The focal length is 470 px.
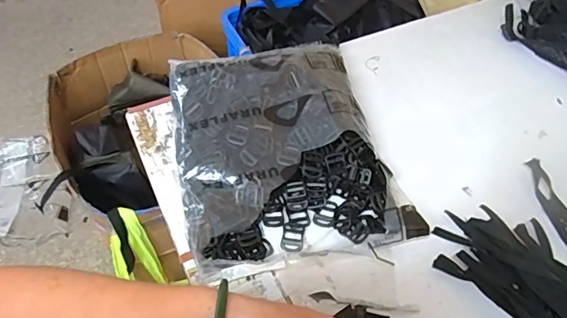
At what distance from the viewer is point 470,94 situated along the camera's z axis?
2.376 ft

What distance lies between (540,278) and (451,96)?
1.076ft

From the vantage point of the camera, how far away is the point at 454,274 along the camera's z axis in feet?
1.753

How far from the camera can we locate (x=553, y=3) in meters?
0.778

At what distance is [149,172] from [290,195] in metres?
0.197

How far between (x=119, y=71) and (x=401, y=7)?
0.728 meters

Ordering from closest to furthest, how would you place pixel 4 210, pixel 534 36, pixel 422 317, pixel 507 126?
1. pixel 422 317
2. pixel 507 126
3. pixel 534 36
4. pixel 4 210

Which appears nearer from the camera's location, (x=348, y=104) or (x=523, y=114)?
(x=348, y=104)

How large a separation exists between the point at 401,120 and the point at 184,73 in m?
0.324

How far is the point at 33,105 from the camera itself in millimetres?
1643

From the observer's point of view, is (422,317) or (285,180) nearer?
(422,317)

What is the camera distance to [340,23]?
1060 millimetres

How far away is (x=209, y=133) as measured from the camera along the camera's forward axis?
610 mm

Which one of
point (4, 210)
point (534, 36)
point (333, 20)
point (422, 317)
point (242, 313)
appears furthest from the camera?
point (4, 210)

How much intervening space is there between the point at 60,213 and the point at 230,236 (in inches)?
40.25

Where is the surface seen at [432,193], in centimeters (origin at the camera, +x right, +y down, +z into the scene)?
(19.4, 4.5, 60.6)

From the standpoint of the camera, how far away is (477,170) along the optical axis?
0.632 metres

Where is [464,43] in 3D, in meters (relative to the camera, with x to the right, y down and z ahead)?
(0.310, -0.197, 0.796)

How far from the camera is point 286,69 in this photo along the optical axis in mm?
653

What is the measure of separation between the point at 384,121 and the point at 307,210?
7.88 inches

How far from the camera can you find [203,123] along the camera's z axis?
2.007 feet

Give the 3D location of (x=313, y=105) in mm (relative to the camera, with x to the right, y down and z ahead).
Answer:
(40, -71, 622)

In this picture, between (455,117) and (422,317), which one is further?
(455,117)
